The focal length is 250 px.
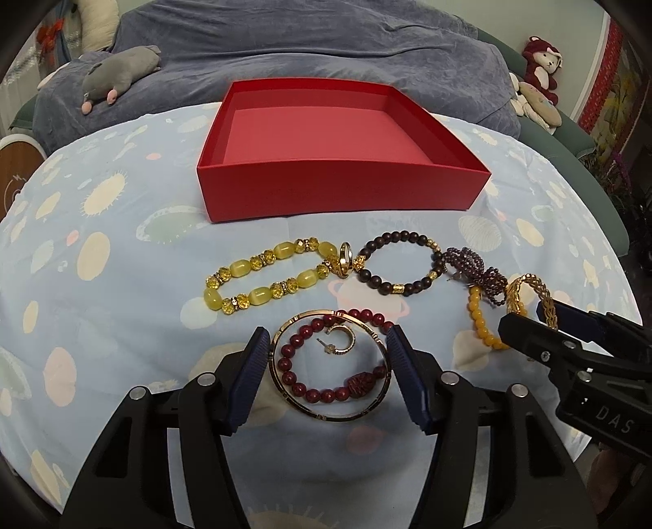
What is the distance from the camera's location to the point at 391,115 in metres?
0.328

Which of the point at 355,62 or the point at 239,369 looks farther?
the point at 355,62

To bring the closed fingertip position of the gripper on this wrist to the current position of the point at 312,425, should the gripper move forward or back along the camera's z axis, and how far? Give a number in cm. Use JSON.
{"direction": "back", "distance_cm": 2.2}

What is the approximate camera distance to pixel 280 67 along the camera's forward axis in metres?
0.643

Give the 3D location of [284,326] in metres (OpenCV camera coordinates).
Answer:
(-0.024, 0.034, 0.136)

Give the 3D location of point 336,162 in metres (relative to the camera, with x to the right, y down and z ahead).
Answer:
(0.007, -0.065, 0.151)

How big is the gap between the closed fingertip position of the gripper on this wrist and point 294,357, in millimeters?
23

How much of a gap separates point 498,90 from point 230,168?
1.433 metres

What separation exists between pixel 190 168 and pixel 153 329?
0.165 meters

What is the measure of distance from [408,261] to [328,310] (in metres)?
0.073

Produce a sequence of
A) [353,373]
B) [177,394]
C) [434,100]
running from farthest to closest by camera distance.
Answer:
[434,100] > [353,373] > [177,394]

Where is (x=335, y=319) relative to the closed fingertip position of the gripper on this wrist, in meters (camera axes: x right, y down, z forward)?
(0.005, -0.003, 0.012)

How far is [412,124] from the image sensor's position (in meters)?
0.285

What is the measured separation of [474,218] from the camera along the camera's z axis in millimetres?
216

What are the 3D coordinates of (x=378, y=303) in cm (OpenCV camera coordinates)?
(3.3, 2.5, 15.4)

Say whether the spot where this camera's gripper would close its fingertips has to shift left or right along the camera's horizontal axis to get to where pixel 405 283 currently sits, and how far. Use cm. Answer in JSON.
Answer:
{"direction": "right", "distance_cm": 5.4}

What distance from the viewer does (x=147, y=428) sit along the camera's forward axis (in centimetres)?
4.6

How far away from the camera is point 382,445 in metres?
0.104

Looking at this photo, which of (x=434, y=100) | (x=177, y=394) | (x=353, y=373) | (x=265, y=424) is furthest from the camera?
(x=434, y=100)

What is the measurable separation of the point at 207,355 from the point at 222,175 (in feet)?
0.348

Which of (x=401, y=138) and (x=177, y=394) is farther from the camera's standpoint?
(x=401, y=138)

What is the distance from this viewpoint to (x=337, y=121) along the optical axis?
295 mm

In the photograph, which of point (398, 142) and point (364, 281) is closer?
point (364, 281)

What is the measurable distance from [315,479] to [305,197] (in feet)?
0.573

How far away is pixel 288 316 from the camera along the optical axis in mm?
142

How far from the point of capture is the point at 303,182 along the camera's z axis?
159 mm

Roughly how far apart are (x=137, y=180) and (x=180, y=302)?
163 mm
